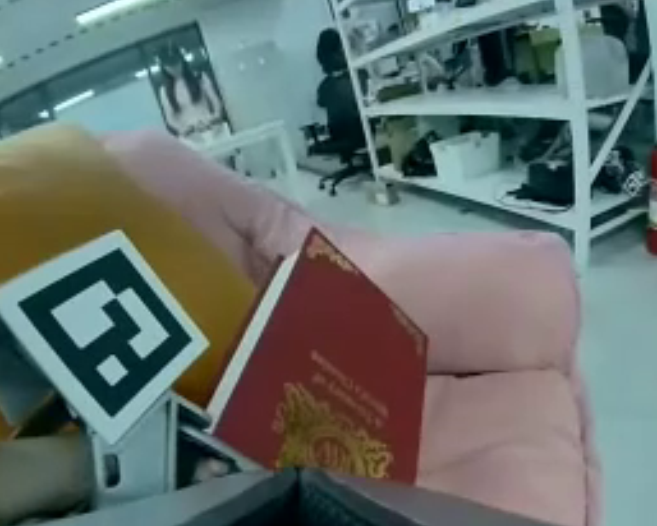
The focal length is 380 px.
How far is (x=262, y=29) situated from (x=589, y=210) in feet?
15.683

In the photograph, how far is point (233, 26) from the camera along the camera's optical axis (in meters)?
4.524

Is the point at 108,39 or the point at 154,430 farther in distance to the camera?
the point at 108,39

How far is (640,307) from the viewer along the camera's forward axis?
42.62 inches

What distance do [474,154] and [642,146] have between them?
82.7 cm

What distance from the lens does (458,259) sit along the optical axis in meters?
0.424

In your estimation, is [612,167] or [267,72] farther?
[267,72]

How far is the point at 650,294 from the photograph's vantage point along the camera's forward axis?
3.632 ft

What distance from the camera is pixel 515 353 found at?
15.86 inches

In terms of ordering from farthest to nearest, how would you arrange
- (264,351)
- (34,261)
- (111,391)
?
(34,261) > (264,351) > (111,391)

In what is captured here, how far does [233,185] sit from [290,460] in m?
0.442

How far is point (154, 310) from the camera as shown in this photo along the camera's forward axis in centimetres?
14.3

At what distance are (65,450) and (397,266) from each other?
383 millimetres

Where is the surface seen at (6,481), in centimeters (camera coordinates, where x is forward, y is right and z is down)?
(10.3, -11.9, 8.0)

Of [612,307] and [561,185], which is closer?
[612,307]

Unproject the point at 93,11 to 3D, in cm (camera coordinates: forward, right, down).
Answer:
(308.9, -227.3, -254.2)

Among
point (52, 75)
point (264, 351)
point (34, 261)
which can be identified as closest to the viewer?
point (264, 351)

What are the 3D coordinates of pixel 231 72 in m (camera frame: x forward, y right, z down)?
(4.616, -1.213, -2.457)

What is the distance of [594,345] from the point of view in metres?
1.025

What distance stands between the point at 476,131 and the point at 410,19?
90.7cm

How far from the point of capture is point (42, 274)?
0.365 feet

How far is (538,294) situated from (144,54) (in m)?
5.231

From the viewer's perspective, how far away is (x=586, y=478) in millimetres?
309
